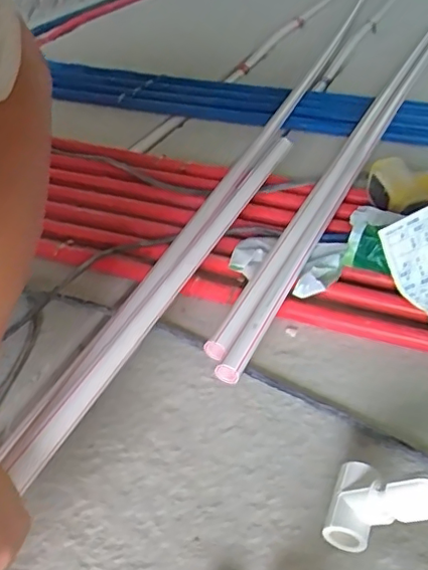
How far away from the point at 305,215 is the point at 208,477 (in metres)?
0.368

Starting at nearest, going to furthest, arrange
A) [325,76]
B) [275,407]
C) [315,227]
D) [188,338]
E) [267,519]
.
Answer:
[267,519]
[275,407]
[188,338]
[315,227]
[325,76]

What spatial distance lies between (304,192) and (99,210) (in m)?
0.266

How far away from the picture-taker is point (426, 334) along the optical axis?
541mm

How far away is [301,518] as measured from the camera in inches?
16.08

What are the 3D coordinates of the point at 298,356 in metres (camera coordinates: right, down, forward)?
(0.079, 0.067, 0.545)

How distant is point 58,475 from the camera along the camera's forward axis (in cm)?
44.8

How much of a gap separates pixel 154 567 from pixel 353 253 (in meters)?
0.337

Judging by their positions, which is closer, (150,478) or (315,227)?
(150,478)

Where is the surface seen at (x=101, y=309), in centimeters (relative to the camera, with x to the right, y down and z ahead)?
(-11.7, 2.5, 60.0)

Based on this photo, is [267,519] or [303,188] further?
[303,188]

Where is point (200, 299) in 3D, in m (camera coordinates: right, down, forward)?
(-0.014, 0.015, 0.613)

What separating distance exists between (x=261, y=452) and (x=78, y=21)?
5.458ft

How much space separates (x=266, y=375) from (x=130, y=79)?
77.6 cm

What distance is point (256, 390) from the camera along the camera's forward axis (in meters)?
0.514

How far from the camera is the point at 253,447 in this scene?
46.3 cm

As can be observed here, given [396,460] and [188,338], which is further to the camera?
[188,338]

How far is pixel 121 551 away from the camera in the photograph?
392mm

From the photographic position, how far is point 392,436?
0.460 metres

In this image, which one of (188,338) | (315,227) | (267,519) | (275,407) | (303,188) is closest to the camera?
(267,519)

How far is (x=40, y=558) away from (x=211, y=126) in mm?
789

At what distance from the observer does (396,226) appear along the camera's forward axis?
1.633 feet

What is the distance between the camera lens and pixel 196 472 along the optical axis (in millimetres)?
444
